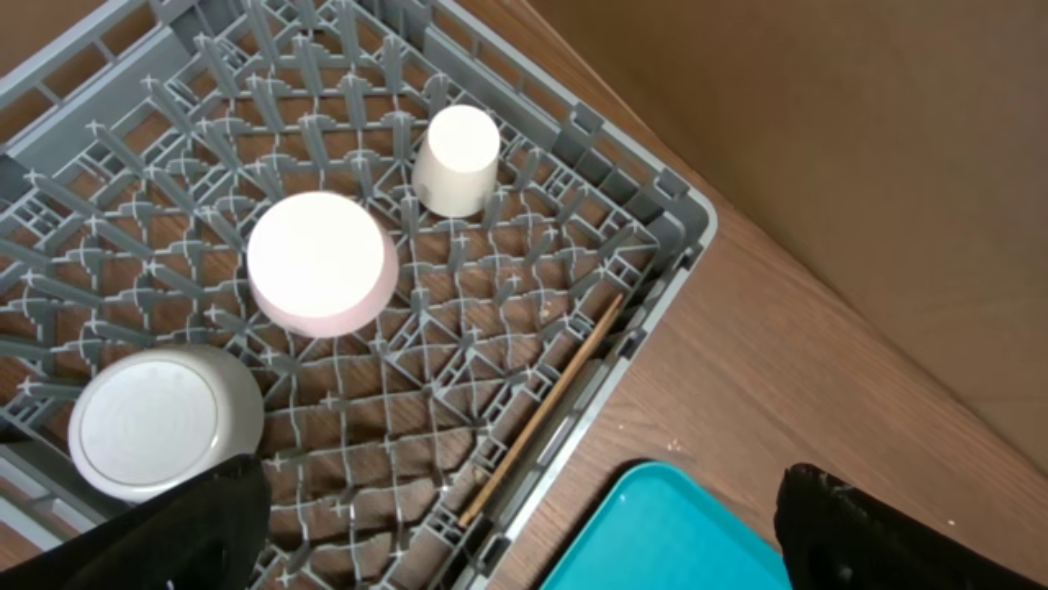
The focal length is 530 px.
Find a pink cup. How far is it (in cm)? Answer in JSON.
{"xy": [321, 251], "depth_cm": 40.0}
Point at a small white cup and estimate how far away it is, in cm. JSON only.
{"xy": [169, 415], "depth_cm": 35.2}
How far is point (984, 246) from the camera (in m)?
0.435
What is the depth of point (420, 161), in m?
0.446
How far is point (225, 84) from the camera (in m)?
0.485
